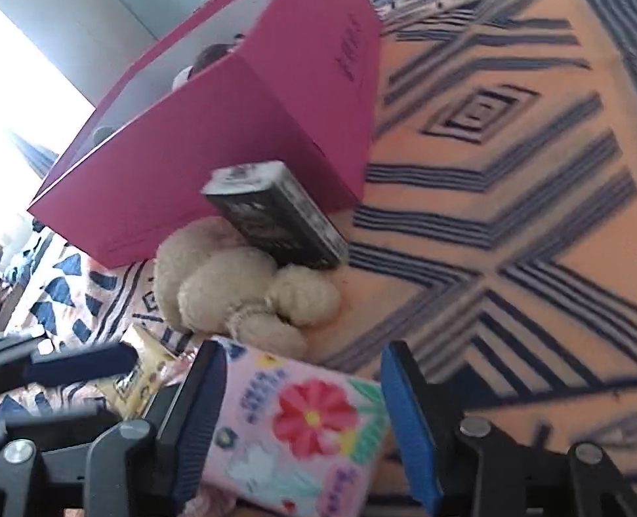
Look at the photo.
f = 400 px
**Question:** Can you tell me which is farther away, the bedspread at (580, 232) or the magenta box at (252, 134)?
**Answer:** magenta box

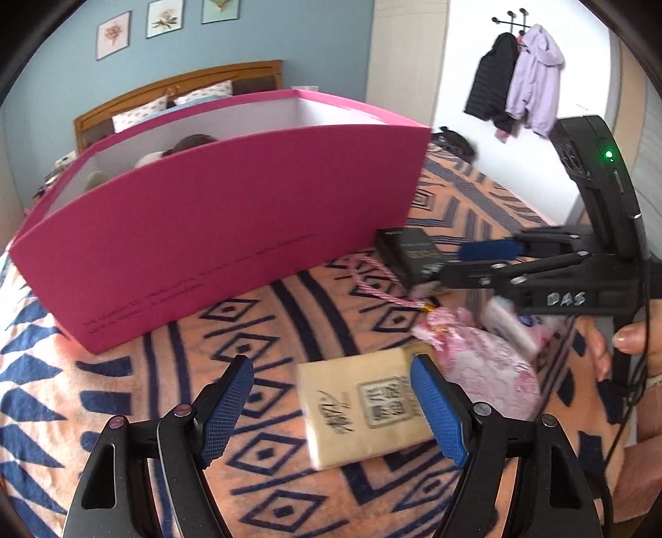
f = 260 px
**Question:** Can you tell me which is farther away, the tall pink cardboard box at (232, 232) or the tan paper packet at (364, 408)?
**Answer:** tall pink cardboard box

